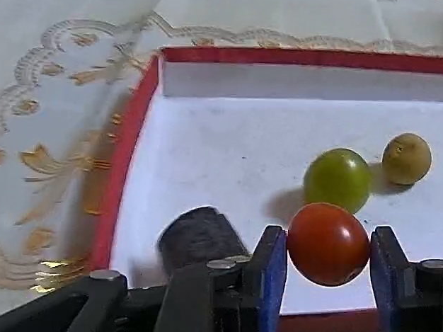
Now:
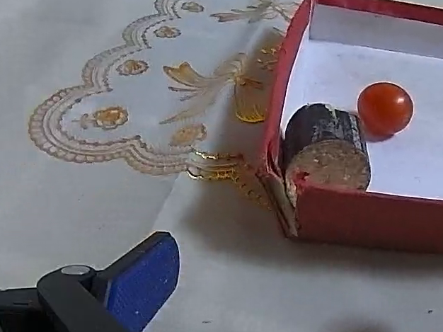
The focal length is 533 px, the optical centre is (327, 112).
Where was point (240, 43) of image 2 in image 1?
[95, 113]
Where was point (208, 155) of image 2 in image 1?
[58, 262]
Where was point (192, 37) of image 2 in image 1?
[50, 110]
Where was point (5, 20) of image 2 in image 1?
out of view
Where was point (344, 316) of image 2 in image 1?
out of view
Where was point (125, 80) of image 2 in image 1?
out of view
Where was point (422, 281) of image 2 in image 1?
out of view
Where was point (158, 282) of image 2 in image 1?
on the gripper
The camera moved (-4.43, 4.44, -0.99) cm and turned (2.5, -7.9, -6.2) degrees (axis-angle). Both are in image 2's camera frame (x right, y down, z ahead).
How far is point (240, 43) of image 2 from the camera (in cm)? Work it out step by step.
Same point in image 1: (95, 113)
Lens distortion: too large to triangulate
Estimated depth ≈ 33.0 cm
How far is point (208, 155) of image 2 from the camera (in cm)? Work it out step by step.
Same point in image 1: (58, 262)
Lens distortion: too large to triangulate
Estimated depth ≈ 22.5 cm
